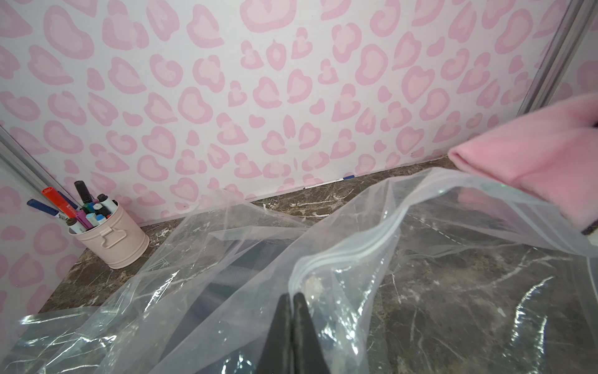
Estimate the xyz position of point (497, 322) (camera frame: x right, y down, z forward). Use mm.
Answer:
(281, 173, 285)

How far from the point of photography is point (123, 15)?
364 mm

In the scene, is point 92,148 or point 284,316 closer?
point 284,316

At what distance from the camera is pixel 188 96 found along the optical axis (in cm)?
44.5

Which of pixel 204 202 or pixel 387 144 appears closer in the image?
pixel 387 144

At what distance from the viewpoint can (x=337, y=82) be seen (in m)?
0.461

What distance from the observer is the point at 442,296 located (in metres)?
0.319

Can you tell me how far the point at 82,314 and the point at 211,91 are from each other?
484 mm

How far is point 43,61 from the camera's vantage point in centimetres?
38.5

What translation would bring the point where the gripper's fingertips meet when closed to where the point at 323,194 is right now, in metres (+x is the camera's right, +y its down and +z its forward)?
(0.080, -0.031, 0.442)

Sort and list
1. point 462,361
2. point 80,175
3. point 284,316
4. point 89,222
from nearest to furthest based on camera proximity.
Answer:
point 284,316 < point 462,361 < point 89,222 < point 80,175

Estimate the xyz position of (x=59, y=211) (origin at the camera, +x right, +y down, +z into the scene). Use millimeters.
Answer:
(-442, 45, 397)

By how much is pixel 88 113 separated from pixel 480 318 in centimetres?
77.4

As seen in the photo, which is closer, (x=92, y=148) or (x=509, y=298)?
(x=509, y=298)

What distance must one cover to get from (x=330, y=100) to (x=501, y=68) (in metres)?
0.395

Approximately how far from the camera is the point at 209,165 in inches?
21.14

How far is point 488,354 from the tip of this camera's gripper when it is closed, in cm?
33.3

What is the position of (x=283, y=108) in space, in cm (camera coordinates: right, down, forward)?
(-2.1, -16.7, 47.9)

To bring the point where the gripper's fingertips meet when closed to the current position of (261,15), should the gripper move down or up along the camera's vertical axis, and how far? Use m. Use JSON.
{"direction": "up", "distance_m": 0.345}

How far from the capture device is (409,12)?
0.404m

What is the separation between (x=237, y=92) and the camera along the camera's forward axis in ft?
1.481

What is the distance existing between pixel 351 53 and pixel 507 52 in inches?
13.79

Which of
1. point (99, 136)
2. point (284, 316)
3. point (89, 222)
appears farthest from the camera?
point (99, 136)

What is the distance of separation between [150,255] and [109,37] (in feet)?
1.365

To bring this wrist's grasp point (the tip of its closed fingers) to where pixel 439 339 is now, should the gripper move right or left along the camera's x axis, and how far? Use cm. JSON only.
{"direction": "right", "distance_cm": 19.9}

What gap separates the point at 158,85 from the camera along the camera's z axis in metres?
0.427

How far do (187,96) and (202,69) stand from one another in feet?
0.213
